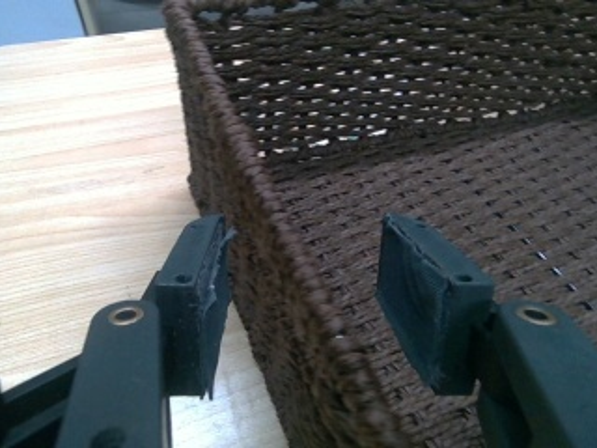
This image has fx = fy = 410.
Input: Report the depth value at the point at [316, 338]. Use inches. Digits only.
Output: 4.0
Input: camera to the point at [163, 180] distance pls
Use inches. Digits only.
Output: 10.9
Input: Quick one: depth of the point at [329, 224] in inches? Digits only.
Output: 9.9
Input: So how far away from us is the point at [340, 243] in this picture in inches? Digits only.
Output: 9.6
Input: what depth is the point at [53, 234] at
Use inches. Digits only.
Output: 9.4
